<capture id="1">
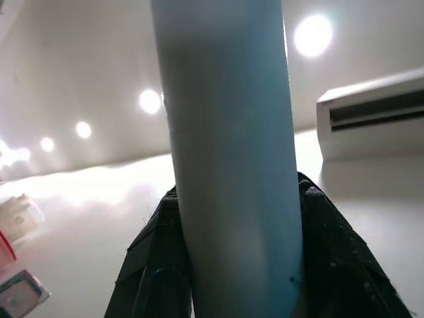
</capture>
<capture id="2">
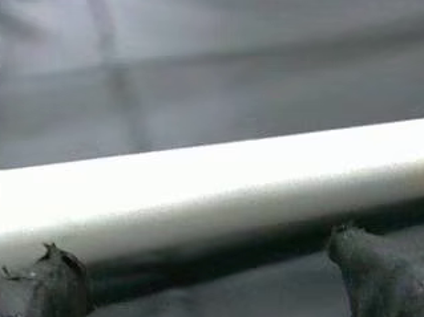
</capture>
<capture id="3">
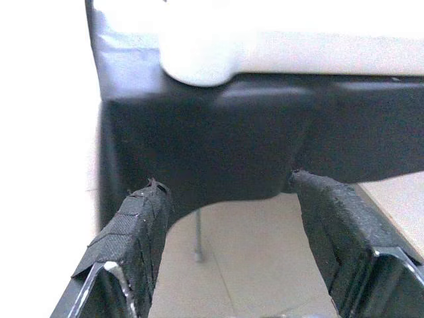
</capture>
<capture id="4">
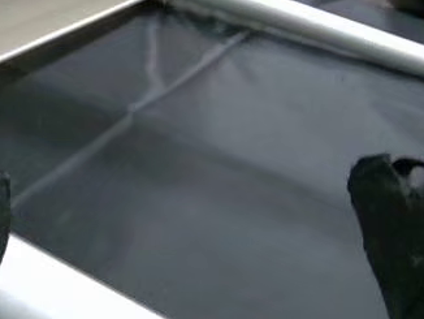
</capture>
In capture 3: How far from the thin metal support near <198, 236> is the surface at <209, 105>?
about 70.4 centimeters

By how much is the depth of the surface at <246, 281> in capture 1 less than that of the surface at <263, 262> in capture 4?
16.7 centimeters

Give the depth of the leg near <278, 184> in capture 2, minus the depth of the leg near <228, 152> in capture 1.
14.1 centimeters

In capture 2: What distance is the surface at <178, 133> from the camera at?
about 29.5 centimeters

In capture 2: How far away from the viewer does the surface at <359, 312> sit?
about 9.3 centimeters

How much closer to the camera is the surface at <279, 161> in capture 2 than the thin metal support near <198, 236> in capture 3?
66.2 centimeters

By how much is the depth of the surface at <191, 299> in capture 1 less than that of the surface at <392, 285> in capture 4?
2.4 centimeters

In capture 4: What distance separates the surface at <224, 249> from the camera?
about 22.8 centimeters

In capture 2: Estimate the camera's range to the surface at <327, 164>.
about 20.5 centimeters

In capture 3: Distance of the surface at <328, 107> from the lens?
about 25.9 centimeters

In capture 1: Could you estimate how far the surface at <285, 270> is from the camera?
about 6.2 centimeters

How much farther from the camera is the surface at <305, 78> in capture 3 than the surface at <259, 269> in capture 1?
19.7 centimeters

